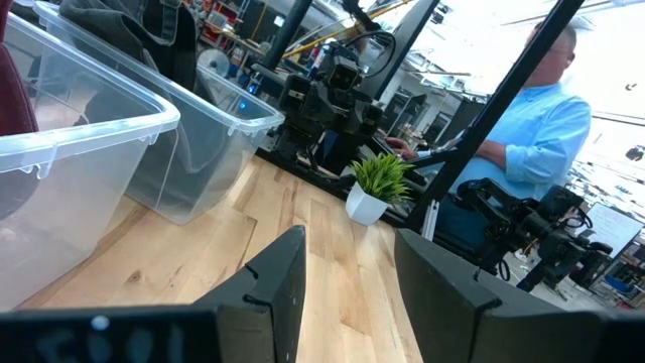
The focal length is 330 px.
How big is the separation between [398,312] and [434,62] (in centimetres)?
424.3

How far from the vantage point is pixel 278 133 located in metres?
0.746

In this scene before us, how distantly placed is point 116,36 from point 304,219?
0.365 m

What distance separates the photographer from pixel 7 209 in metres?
0.162

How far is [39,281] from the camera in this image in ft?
0.759

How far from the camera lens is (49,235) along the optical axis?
0.212 meters

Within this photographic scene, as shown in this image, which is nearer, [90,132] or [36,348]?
[36,348]

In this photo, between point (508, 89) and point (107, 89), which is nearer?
point (107, 89)

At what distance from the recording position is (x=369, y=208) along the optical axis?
66.8cm

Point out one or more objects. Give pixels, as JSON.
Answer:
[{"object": "blue shirt", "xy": [525, 131]}]

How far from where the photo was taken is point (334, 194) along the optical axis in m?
0.760

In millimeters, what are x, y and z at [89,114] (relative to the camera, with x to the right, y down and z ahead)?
(-194, -58, 266)

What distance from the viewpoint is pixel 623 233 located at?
3174 millimetres

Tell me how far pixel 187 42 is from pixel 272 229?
0.275 metres

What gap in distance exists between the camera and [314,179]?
0.750 m

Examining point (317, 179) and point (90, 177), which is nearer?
point (90, 177)

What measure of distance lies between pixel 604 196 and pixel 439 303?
477.8 cm

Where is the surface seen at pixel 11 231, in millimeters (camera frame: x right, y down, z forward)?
(-170, 25, 175)
